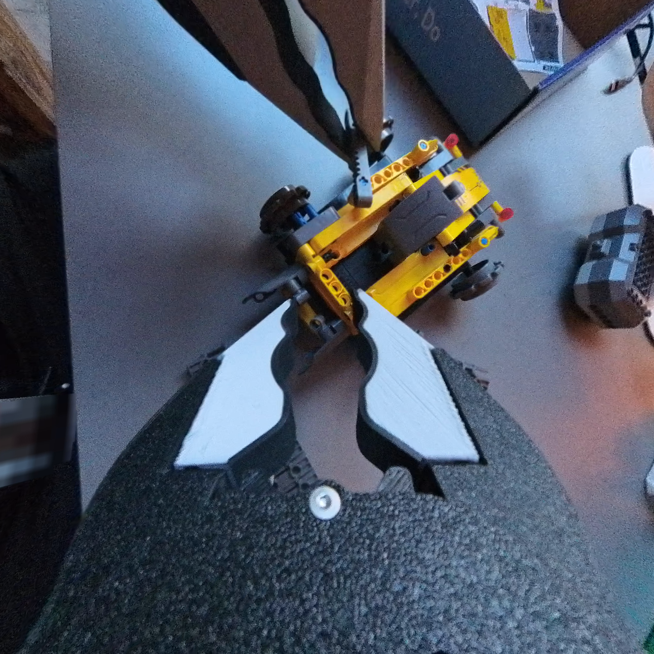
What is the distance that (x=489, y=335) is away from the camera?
0.228 m

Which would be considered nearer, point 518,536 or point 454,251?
point 518,536

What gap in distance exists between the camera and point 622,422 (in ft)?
0.812

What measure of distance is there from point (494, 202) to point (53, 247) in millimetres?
346

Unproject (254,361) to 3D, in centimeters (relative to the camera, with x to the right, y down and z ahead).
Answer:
(-2.4, 1.2, 9.2)

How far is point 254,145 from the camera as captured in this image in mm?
202

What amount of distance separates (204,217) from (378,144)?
0.120m

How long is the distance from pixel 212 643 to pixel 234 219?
0.657ft

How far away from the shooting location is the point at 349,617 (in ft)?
0.128

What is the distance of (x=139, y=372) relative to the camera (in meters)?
0.165

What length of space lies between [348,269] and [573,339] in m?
0.231

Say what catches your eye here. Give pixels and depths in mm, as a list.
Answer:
- vehicle [396, 233]: 147 mm
- rack bar [361, 177]: 139 mm
- dark flat box [460, 67]: 213 mm

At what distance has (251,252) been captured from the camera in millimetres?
191

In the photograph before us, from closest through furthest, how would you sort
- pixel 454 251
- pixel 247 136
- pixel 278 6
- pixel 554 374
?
pixel 278 6, pixel 454 251, pixel 247 136, pixel 554 374

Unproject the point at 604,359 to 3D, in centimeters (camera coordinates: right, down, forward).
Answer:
(25.6, 3.0, 25.3)

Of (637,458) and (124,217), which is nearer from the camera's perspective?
(124,217)

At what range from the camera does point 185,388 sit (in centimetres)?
8.1

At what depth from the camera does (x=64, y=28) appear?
0.594 ft
